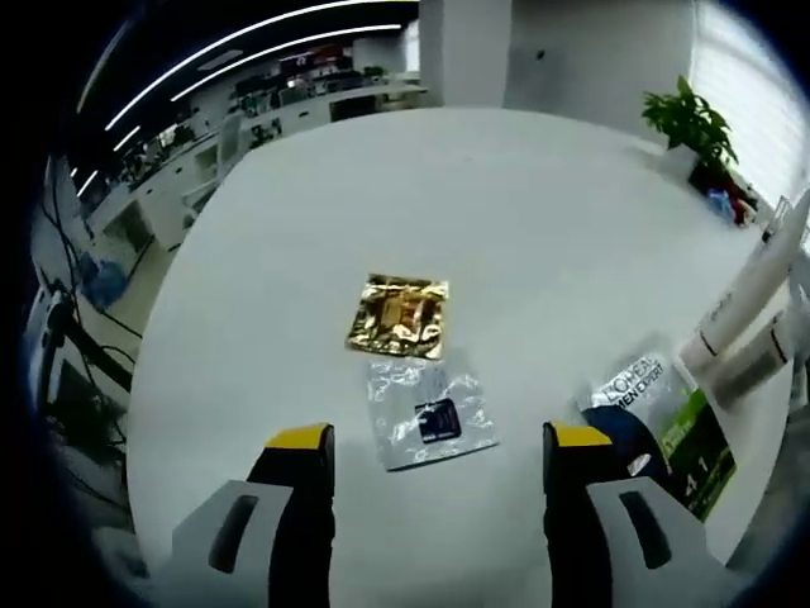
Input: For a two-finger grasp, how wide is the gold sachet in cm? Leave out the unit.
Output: 6.1
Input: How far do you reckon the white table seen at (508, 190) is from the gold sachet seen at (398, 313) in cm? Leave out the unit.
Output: 22.5
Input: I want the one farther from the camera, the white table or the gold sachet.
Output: white table
